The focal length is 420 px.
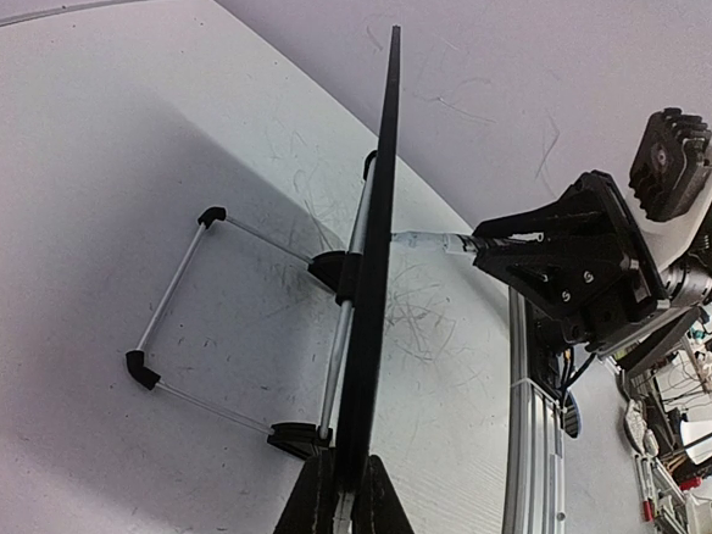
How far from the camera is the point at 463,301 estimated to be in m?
0.53

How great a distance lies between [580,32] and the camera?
19.52 inches

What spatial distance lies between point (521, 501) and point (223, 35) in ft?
2.34

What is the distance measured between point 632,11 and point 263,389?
69.6 cm

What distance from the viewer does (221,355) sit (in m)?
0.27

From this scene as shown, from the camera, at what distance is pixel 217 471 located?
0.717 ft

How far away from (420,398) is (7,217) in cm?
36.7

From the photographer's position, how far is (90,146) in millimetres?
281

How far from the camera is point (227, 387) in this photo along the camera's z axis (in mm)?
257

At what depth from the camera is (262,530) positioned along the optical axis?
0.698 feet

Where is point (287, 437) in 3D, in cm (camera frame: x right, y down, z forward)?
(-4.5, 11.2, 25.5)

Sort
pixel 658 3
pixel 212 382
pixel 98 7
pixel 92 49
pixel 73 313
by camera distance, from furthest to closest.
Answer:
1. pixel 658 3
2. pixel 98 7
3. pixel 92 49
4. pixel 212 382
5. pixel 73 313

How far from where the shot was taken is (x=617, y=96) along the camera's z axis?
52.7 centimetres

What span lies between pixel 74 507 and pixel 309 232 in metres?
0.31

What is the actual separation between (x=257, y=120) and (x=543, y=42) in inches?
17.35

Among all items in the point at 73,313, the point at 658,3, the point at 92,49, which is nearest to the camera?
the point at 73,313

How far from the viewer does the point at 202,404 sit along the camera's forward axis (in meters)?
0.24

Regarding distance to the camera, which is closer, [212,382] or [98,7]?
[212,382]

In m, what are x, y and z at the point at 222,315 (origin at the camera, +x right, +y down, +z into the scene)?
(-0.096, 0.035, 0.287)

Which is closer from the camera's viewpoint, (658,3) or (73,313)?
(73,313)

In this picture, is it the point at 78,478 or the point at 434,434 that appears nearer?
the point at 78,478

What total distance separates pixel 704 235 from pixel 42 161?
18.34 inches

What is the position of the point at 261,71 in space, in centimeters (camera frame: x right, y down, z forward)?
(-13.4, -27.9, 53.7)
